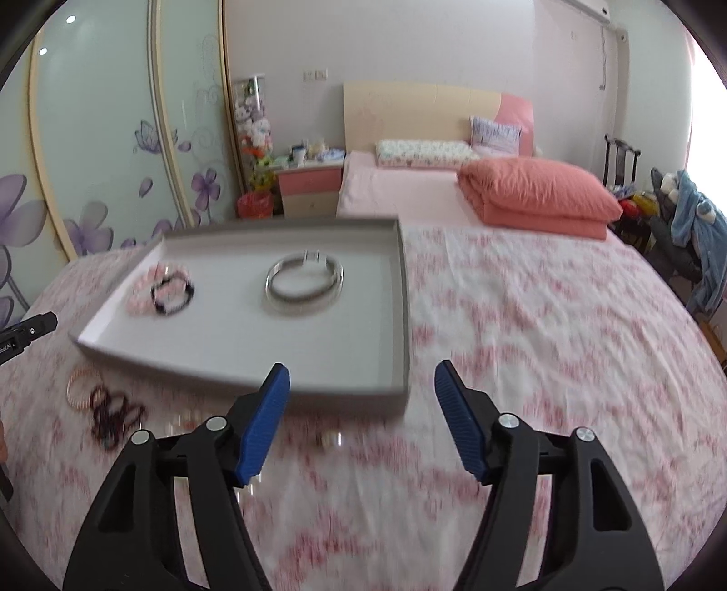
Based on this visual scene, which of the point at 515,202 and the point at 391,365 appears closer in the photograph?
the point at 391,365

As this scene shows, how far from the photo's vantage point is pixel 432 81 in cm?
158.8

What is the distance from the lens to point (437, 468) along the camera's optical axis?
131 mm

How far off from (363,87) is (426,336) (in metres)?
2.049

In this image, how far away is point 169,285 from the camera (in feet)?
0.830

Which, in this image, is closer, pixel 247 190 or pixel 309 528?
pixel 309 528

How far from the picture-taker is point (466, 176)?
127.8 cm

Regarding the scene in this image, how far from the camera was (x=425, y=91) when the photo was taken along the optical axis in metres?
1.599

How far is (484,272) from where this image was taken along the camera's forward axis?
0.878 feet

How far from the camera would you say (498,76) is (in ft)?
4.882

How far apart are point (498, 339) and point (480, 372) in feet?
0.121

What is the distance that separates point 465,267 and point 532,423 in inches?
6.77

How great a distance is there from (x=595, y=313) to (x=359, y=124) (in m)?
2.010

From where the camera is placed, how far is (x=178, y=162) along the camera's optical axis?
1.206 m

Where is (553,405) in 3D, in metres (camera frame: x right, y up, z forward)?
(0.131, -0.076, 0.149)

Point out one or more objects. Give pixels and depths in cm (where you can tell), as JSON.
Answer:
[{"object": "pink bed", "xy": [409, 191], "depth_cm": 127.4}, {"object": "black bead bracelet", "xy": [174, 294]}, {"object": "pink bead bracelet", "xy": [143, 291]}, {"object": "shallow grey tray", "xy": [401, 318]}]

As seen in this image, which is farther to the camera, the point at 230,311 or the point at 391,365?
the point at 230,311

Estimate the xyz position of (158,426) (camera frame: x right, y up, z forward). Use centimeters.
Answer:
(-14.6, -9.4, 14.4)
